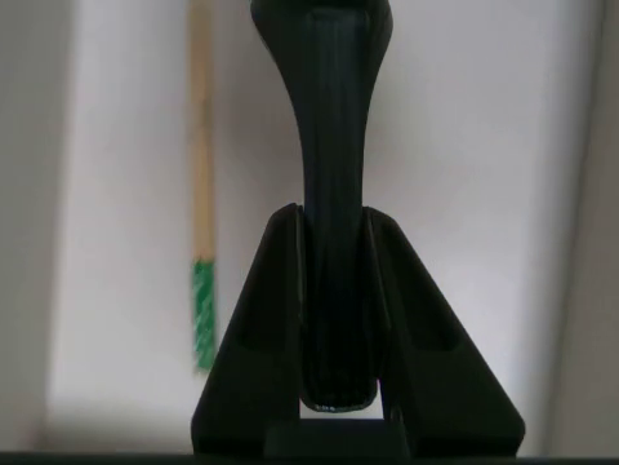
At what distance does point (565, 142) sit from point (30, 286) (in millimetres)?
336

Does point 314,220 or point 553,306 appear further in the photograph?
point 553,306

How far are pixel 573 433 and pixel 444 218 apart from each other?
14.0 centimetres

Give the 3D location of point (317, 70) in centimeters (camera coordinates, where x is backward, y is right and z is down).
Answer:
(-11.9, 0.2, -4.6)

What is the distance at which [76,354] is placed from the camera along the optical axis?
0.890 ft

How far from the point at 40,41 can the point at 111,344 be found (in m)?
0.185

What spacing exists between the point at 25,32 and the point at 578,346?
0.350 meters

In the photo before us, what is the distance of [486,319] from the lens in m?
0.264

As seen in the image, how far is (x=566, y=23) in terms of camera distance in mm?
267

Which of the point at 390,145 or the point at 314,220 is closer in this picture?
the point at 314,220

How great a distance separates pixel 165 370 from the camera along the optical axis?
26.9 cm

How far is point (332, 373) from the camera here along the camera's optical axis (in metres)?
0.111

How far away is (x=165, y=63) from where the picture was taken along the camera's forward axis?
0.268 m

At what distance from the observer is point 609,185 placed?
0.230 m

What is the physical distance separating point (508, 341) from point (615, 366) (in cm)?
5.9

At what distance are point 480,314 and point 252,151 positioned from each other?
0.176 m

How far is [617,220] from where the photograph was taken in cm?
22.1

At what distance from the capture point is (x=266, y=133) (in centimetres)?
26.7

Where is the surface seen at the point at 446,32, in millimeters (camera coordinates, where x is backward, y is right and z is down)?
(-268, 87, -126)

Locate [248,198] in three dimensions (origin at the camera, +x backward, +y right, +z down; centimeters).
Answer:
(-26.7, -3.9, -2.2)
